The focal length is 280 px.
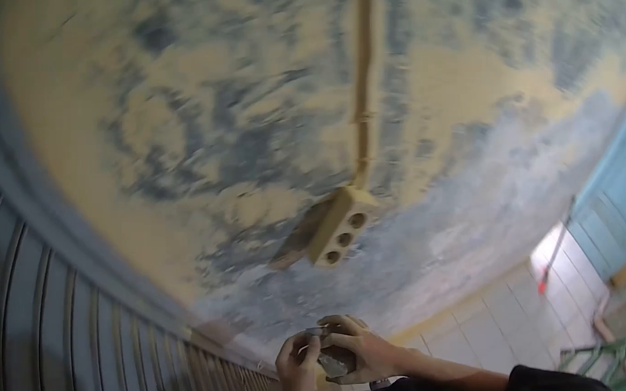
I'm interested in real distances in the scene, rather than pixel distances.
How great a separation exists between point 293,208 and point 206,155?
0.585 feet

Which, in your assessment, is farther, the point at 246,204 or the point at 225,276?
the point at 225,276

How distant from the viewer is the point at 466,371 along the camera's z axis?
0.338 metres

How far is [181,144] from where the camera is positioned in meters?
0.309

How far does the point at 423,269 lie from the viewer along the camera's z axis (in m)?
0.931

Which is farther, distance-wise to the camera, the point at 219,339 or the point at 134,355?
the point at 219,339

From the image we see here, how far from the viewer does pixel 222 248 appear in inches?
18.59

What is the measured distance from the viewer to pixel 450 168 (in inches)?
21.25

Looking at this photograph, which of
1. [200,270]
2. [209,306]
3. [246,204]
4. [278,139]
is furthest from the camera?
[209,306]

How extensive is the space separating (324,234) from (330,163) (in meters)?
0.126

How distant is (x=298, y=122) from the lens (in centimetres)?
34.8

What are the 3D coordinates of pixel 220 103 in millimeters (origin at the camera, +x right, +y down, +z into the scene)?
(-105, -105, 293)

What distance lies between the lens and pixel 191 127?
0.984ft

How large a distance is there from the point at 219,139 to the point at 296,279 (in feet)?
1.366

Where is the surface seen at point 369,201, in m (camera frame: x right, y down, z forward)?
(0.090, 0.009, 0.437)

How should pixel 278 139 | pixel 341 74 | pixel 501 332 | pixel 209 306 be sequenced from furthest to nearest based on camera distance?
pixel 501 332 > pixel 209 306 > pixel 278 139 > pixel 341 74

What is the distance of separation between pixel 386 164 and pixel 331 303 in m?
0.549

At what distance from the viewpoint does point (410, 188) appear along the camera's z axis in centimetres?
54.4

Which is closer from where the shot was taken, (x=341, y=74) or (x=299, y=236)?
(x=341, y=74)

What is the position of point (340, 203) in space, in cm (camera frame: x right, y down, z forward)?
(4.4, 1.3, 44.8)

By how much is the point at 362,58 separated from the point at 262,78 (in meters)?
0.119

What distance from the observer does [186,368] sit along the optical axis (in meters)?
0.521

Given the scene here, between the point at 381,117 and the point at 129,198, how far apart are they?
1.216 feet
